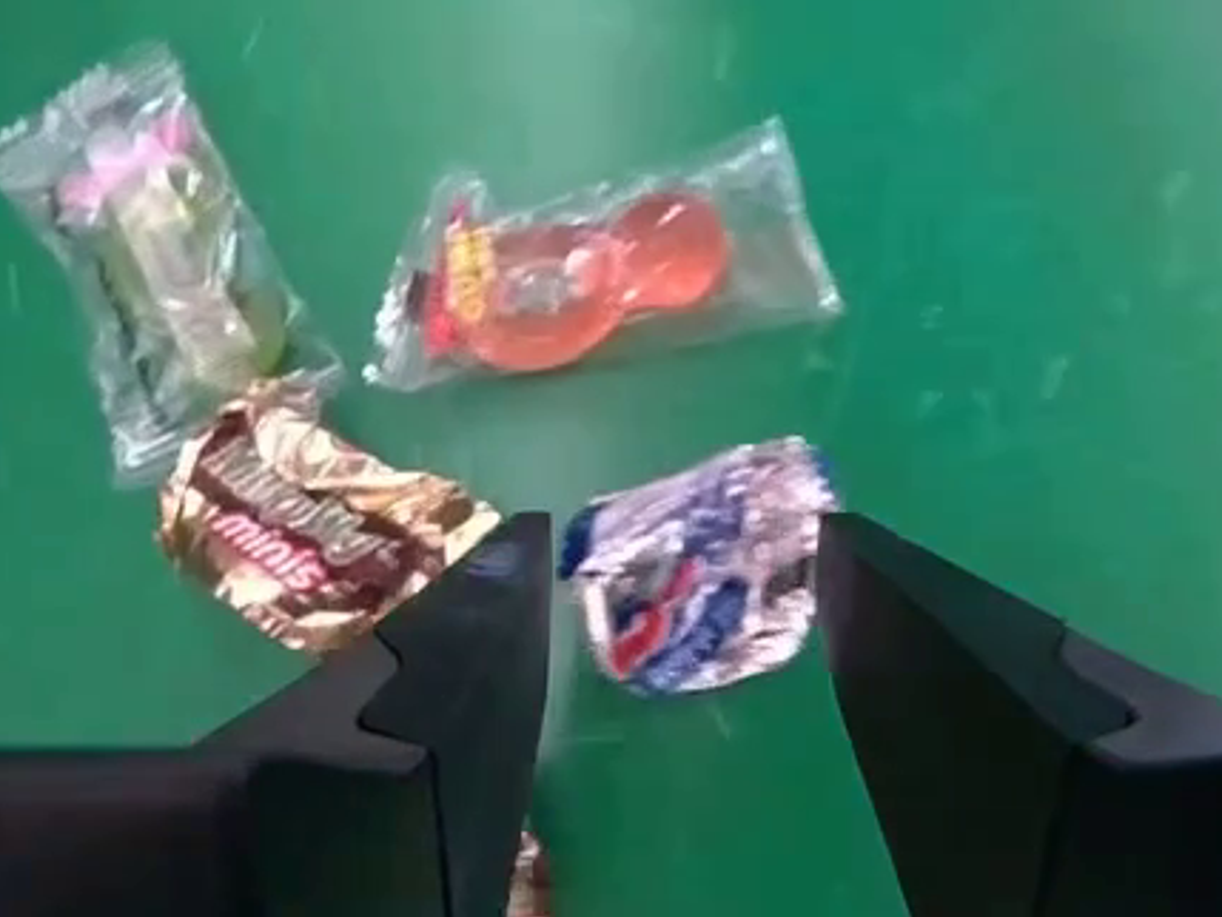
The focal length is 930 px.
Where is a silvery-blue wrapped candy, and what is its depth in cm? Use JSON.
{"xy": [699, 562], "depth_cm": 12.7}
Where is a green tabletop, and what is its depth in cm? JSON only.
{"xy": [1135, 240], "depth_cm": 15.5}
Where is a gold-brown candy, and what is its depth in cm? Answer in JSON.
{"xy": [306, 519], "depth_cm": 13.0}
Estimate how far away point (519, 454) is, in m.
0.146
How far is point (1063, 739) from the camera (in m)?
0.061
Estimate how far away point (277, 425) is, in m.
0.138
